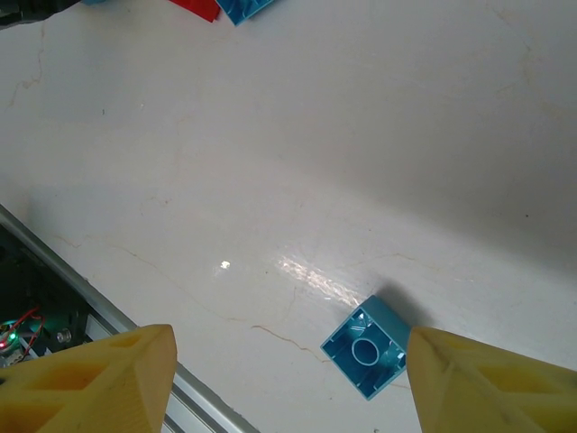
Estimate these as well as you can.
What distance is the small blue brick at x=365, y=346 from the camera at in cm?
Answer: 16.2
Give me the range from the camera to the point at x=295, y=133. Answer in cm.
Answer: 19.4
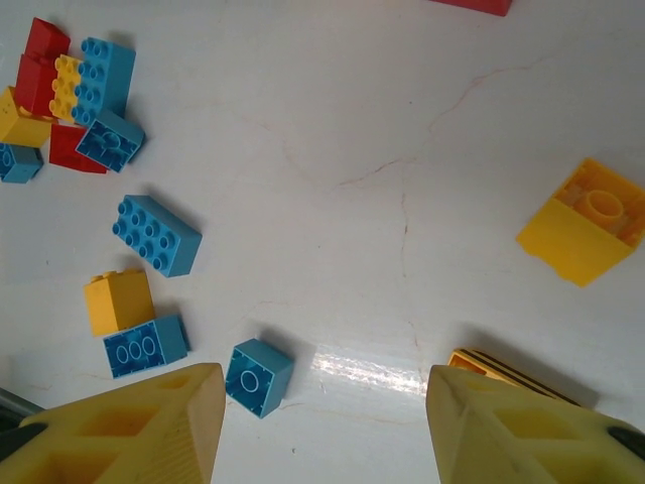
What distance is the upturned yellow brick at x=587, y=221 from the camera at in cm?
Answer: 13.6
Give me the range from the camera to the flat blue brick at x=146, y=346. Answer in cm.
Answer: 27.5
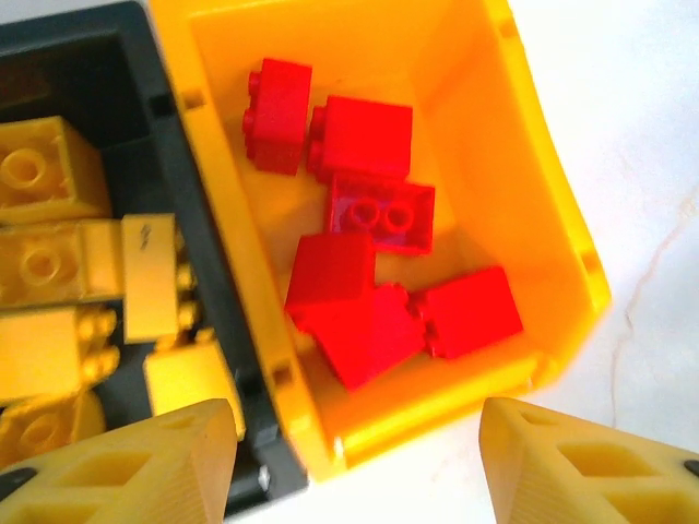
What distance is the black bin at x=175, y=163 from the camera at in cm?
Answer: 12.8
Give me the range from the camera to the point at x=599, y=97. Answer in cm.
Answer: 24.5
